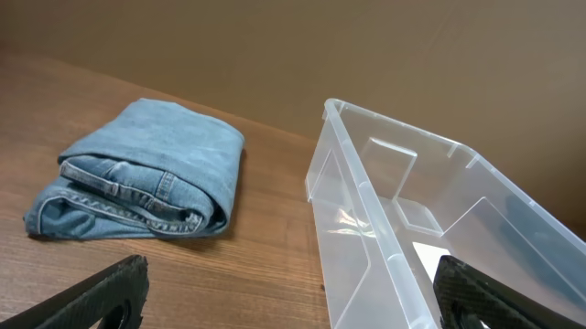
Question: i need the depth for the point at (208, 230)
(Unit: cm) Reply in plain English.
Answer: From the viewpoint of this photo, the point at (208, 230) is 30.6 cm away.

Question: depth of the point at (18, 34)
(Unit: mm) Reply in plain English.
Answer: From the lens, the point at (18, 34) is about 507 mm away.

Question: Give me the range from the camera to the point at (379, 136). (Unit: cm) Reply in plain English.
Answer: From where the picture was taken, the point at (379, 136) is about 47.8 cm away.

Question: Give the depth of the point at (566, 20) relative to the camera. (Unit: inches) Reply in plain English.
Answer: The point at (566, 20) is at a depth of 20.6 in.

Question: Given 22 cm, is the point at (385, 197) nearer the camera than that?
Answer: nope

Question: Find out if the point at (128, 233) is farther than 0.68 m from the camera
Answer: nope

